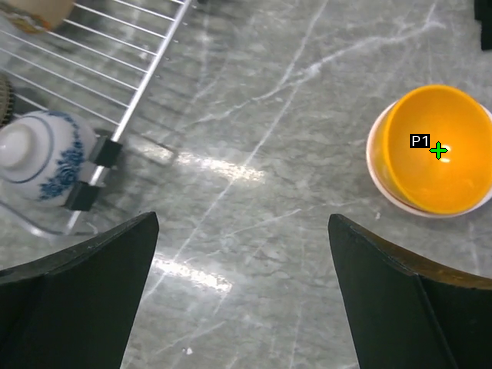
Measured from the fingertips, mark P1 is 9.4 inches away.
